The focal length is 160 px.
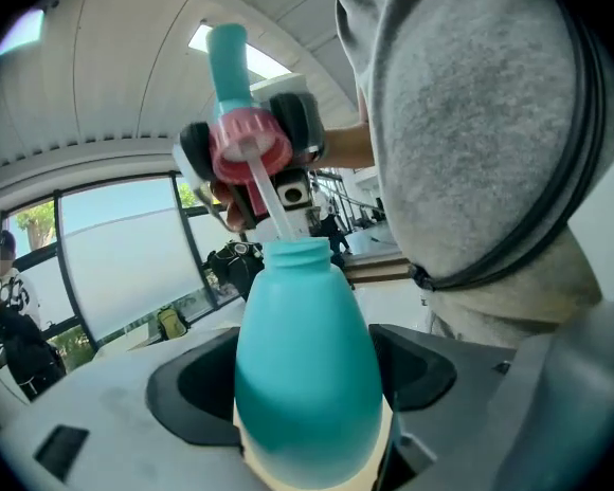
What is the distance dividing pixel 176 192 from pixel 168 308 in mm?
1744

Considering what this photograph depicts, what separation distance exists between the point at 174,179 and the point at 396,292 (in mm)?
3609

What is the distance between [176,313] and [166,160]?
212.6 centimetres

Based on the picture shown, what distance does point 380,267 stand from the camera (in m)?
2.413

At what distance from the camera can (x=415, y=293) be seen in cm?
156.6

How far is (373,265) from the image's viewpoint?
252.2 centimetres

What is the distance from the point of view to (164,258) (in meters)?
1.788

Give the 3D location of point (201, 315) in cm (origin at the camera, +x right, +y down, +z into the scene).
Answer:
(-158.5, 105.9, 202.1)

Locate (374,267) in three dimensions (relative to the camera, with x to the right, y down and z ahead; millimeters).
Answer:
(1098, 351, 2493)

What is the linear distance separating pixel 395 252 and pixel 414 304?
1.271 meters

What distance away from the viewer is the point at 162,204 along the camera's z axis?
1.855 m

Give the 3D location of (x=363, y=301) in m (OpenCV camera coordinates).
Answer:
(0.715, 0.698, 1.892)

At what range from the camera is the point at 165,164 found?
1734 mm

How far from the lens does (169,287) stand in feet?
5.814

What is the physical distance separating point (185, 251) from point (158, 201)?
2.859 feet

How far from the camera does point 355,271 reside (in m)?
2.675

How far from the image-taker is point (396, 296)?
168.0 cm

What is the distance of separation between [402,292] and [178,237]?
3149 millimetres
